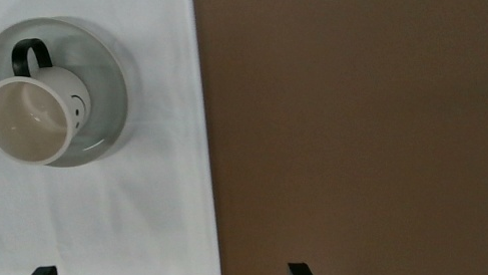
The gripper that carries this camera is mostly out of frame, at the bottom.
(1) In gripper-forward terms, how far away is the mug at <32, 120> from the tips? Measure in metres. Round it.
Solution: Approx. 0.32 metres.
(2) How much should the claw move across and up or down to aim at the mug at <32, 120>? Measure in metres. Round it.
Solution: Left 0.19 metres; up 0.03 metres.
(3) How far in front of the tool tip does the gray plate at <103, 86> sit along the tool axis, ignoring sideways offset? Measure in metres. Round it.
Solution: Approx. 0.32 metres.
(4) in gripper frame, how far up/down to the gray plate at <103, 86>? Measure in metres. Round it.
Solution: Up 0.08 metres.
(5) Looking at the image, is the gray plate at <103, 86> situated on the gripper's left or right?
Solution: Left.
